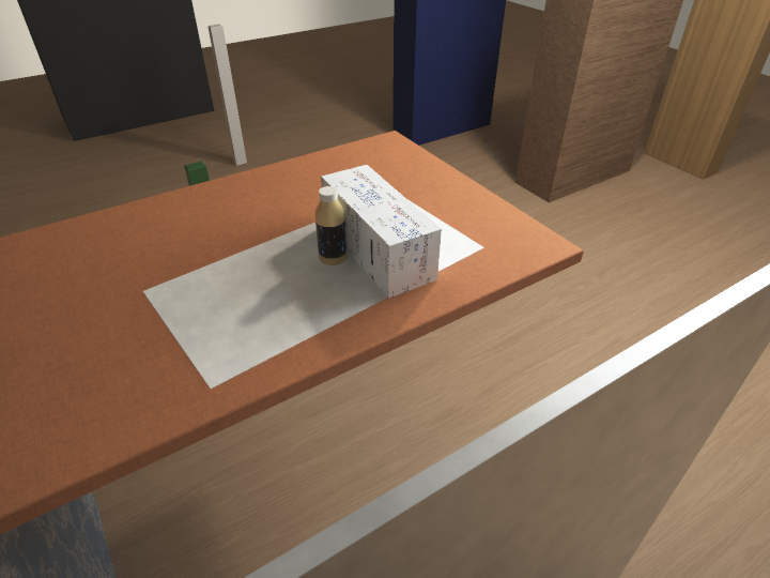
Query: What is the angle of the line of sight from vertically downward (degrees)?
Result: approximately 50 degrees
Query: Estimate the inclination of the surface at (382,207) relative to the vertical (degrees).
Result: approximately 90 degrees
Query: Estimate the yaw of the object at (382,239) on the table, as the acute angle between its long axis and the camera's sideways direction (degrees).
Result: approximately 61 degrees
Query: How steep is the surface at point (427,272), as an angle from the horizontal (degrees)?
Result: approximately 90 degrees
